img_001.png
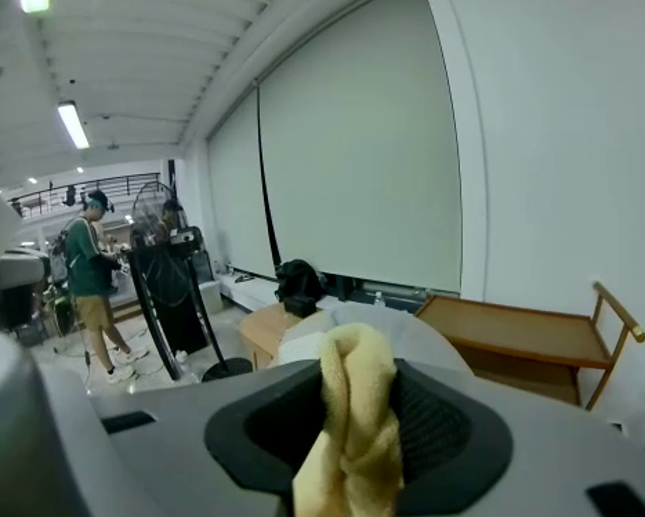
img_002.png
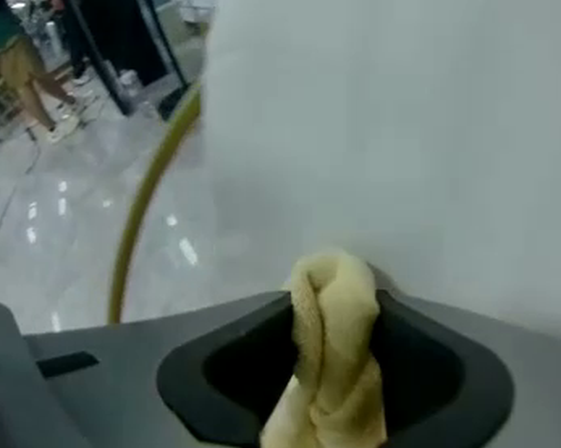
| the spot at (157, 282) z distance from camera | 0.82 m |
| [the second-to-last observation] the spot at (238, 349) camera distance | 1.90 m |
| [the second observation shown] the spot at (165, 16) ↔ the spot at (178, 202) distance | 2.33 m |
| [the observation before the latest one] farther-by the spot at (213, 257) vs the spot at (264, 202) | 1.34 m |
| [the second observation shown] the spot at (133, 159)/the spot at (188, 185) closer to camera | The spot at (188, 185) |
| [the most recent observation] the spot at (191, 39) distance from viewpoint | 2.11 m |
